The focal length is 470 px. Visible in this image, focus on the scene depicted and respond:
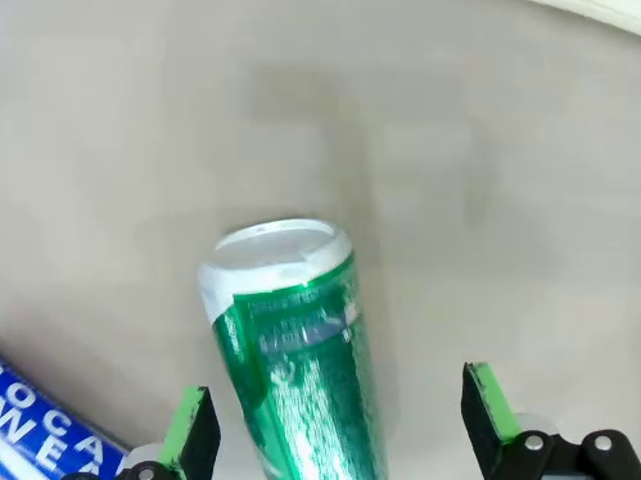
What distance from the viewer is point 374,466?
16.2cm

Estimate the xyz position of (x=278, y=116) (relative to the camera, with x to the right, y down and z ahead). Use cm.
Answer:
(-1.5, -4.4, 16.1)

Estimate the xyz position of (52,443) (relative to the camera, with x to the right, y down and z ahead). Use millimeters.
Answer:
(-122, 92, 170)

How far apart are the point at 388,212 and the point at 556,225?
0.238 ft

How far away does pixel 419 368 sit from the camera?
19.6cm

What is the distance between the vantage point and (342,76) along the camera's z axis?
0.512ft

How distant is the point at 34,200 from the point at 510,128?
0.196 metres

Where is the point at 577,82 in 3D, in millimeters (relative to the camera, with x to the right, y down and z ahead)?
(100, -62, 154)

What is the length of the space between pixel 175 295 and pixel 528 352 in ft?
0.521

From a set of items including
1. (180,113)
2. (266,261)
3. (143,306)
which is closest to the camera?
(266,261)

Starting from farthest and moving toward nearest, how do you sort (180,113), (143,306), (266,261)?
(143,306)
(180,113)
(266,261)

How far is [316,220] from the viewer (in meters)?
0.172

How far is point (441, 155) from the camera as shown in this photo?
0.542 feet

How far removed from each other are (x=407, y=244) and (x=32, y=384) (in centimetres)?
20.0

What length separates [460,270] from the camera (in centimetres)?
18.1

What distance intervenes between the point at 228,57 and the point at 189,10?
23mm

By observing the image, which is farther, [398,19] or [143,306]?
[143,306]

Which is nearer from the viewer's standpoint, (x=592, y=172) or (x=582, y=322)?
(x=592, y=172)

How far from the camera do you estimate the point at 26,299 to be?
7.31 inches

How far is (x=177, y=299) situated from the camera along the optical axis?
7.27 inches

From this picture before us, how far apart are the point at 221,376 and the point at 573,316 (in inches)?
6.40

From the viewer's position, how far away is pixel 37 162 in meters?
0.165

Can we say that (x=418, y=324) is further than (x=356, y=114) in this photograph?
Yes
